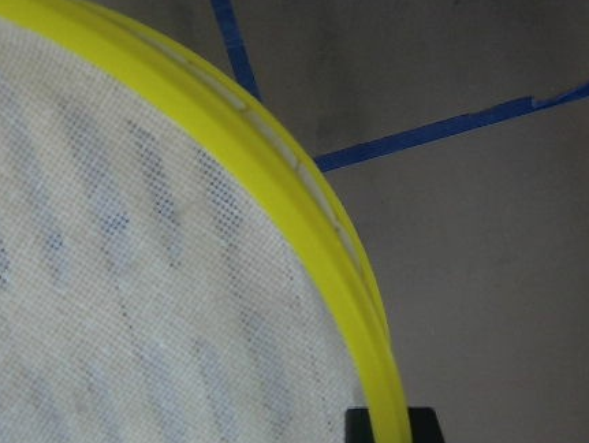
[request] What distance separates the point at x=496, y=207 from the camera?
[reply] Looks like 14.6in.
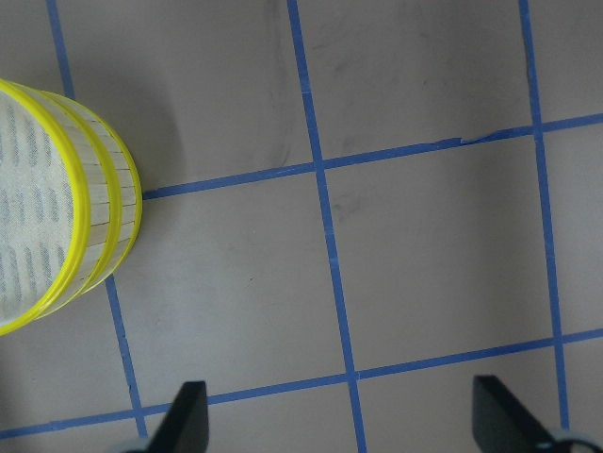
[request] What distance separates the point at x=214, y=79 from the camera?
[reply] Looks like 17.7in.
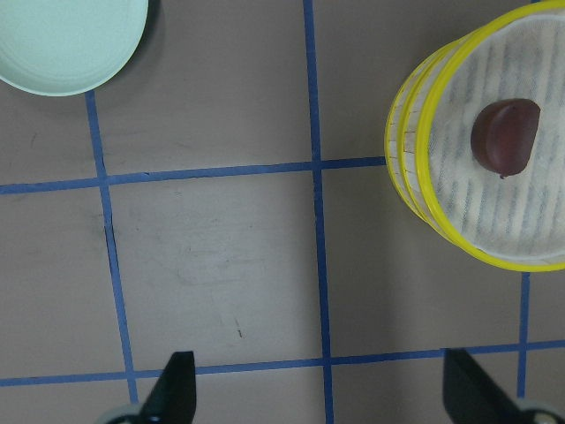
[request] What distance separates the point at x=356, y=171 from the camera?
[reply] Looks like 18.1in.
